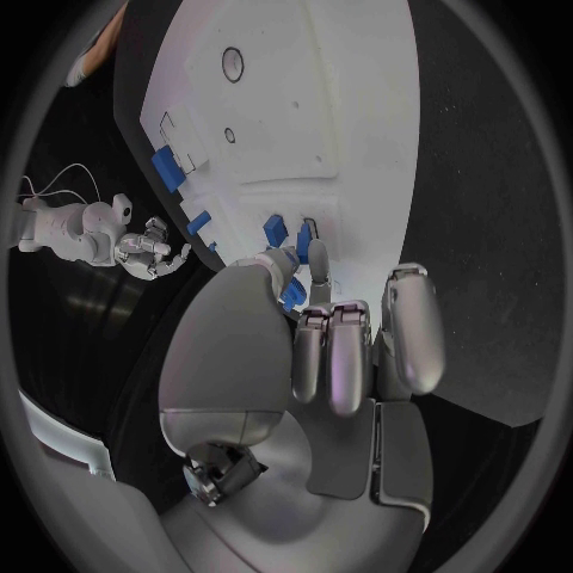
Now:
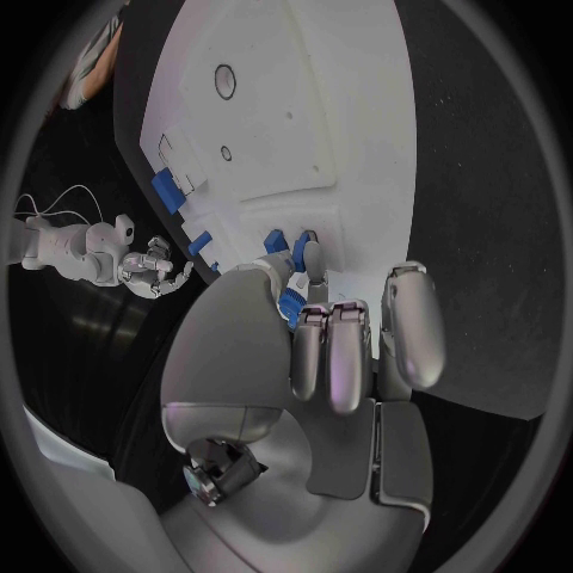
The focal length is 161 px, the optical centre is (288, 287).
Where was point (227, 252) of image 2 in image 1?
[225, 232]
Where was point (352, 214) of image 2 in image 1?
[352, 206]
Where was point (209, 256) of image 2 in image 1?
[207, 235]
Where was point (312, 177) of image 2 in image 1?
[314, 167]
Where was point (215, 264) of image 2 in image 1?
[213, 244]
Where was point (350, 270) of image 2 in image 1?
[346, 259]
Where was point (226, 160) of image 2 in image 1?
[229, 142]
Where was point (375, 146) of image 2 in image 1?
[378, 144]
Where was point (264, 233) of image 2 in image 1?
[264, 217]
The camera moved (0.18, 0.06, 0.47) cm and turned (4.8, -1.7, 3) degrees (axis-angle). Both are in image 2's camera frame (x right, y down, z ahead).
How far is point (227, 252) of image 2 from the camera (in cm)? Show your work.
Match in image 1: (225, 232)
Lens distortion: too large to triangulate
Depth by eye ≈ 26.3 cm
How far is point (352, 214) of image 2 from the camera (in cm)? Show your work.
Match in image 1: (352, 206)
Lens distortion: too large to triangulate
Depth by eye ≈ 10.8 cm
